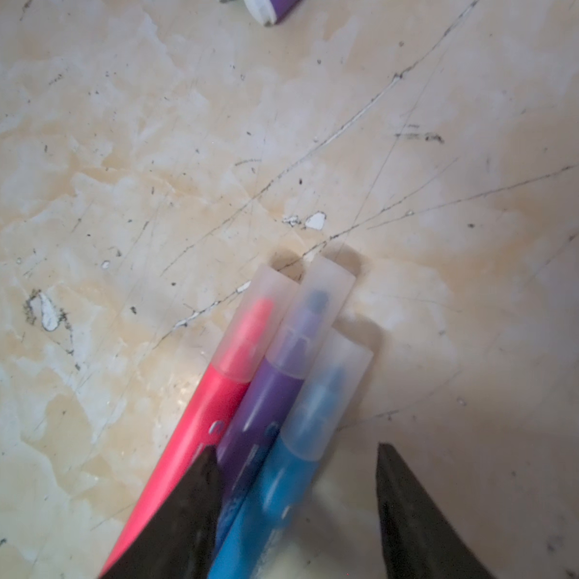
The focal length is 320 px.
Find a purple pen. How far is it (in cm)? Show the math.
Position in the image: (328, 282)
Endpoints: (246, 392), (287, 413)
Span in the image = √((287 - 246)² + (413 - 392)²) = 46 px
True span ≈ 1.5 cm
Depth = focal length · true span / span in the image = 320 · 1.5 / 46 = 10.4 cm
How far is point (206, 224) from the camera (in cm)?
12.6
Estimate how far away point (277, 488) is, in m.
0.099
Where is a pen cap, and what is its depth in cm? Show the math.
Position in the image: (341, 365)
Endpoints: (302, 386), (345, 408)
Span in the image = √((345 - 302)² + (408 - 386)²) = 48 px
True span ≈ 1.5 cm
Depth = focal length · true span / span in the image = 320 · 1.5 / 48 = 10.0 cm
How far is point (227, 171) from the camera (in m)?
0.127
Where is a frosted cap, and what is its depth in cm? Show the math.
Position in the image: (270, 292)
Endpoints: (234, 314), (274, 335)
Span in the image = √((274 - 234)² + (335 - 314)²) = 45 px
True span ≈ 1.5 cm
Depth = focal length · true span / span in the image = 320 · 1.5 / 45 = 10.7 cm
